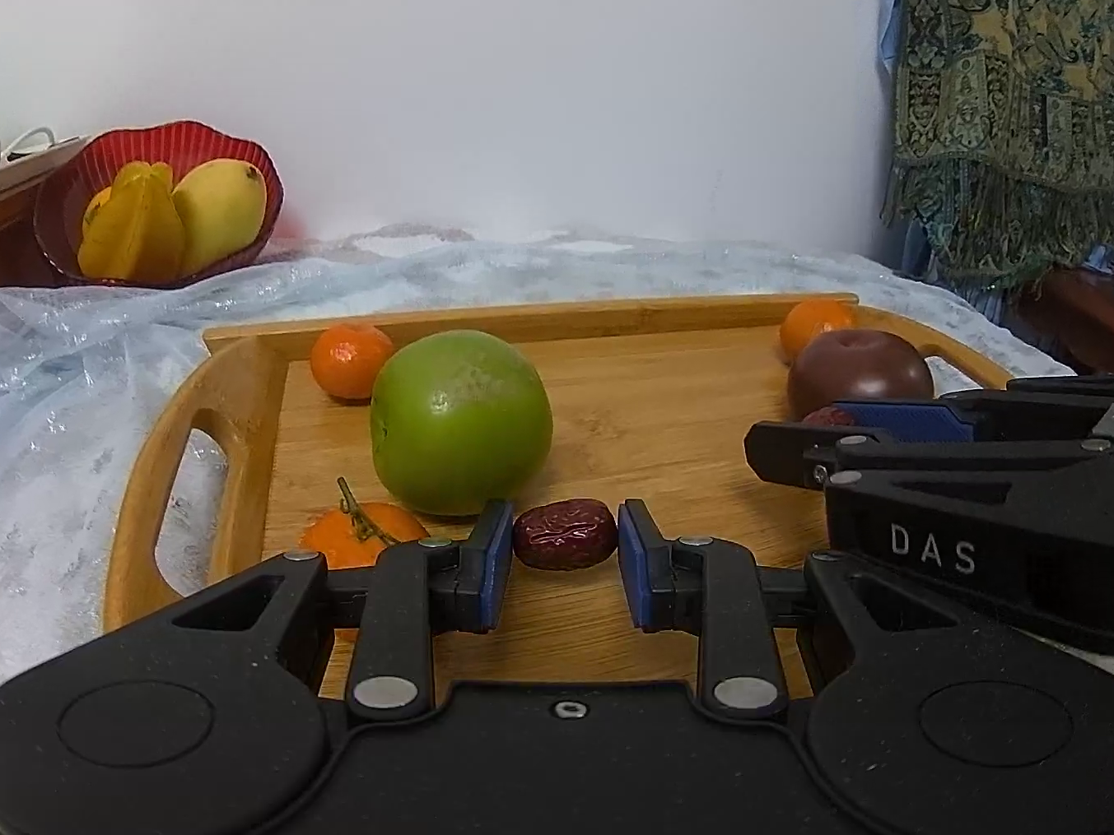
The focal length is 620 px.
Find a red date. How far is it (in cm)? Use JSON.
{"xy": [561, 536], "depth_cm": 14.8}
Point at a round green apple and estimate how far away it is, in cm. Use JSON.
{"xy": [459, 406], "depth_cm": 17.4}
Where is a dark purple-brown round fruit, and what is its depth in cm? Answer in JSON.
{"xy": [844, 365], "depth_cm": 23.2}
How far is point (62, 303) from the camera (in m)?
0.275
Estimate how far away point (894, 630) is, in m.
0.080
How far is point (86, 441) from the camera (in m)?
0.218
